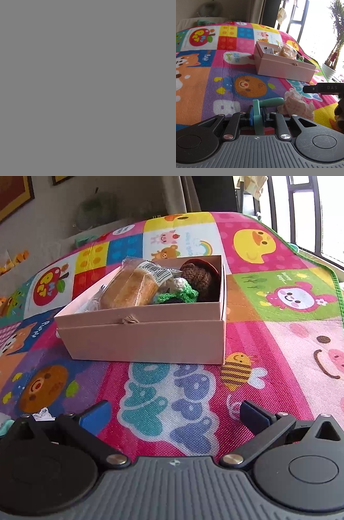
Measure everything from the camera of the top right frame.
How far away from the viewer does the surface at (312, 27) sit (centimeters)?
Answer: That's 203.1 cm.
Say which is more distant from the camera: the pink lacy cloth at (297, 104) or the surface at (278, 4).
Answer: The surface at (278, 4) is deeper.
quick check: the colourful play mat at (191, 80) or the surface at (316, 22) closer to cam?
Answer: The colourful play mat at (191, 80) is nearer the lens.
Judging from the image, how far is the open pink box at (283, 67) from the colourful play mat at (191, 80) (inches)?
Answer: About 10.0 in, straight-line.
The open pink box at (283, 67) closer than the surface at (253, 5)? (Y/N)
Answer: Y.
